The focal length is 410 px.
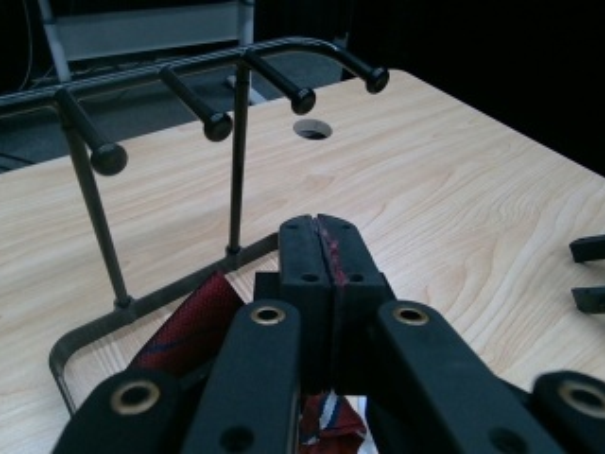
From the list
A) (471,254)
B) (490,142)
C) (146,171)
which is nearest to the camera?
(471,254)

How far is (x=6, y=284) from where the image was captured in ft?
0.997

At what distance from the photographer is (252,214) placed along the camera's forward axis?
1.297 feet

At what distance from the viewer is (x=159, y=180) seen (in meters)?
0.414

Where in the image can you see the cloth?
[186,328]

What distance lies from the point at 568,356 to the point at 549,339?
16 mm

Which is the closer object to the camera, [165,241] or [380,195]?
[165,241]

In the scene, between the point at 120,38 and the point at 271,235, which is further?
the point at 120,38

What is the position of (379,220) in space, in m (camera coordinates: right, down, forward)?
(0.075, -0.006, 0.412)

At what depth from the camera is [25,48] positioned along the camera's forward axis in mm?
1561

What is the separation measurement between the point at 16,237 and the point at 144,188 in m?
0.121

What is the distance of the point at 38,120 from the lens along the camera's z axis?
1554 millimetres

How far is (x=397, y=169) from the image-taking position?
0.479 m

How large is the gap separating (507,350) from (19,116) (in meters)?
1.848

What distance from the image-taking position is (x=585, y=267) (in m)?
0.401

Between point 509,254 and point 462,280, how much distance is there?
0.225 ft

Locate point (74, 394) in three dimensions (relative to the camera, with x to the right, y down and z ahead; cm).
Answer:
(-14.4, 10.5, 24.7)

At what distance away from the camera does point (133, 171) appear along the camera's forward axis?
42.0 cm
